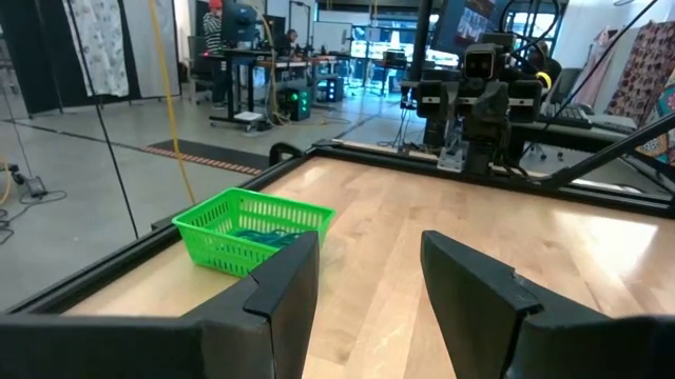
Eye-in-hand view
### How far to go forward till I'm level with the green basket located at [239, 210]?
About 32.2 centimetres along the axis.

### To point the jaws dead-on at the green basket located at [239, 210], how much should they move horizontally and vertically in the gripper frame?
You'd move 14.5 centimetres to the left and 12.1 centimetres down.

